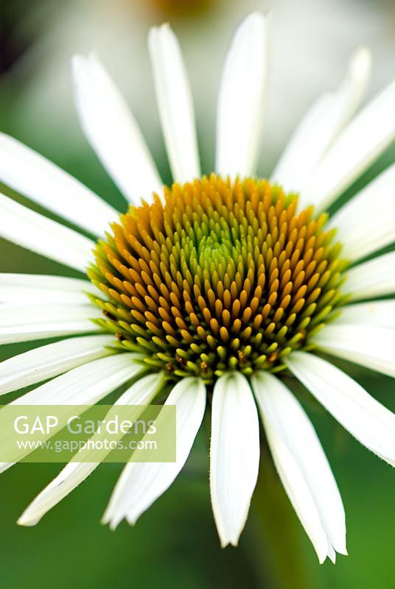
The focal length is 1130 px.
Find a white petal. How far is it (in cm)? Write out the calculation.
Pixel: (302, 464)
Endpoints: (262, 372), (337, 551)
Size in the image = sqrt((337 - 262)^2 + (551 - 372)^2) = 194 px
Physical size: about 2.6 cm
Distance = focal length * physical size / size in the image = 1130 * 2.6 / 194 = 15.1 cm
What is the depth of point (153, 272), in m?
0.18
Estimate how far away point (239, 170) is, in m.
0.20
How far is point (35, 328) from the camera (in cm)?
16.9
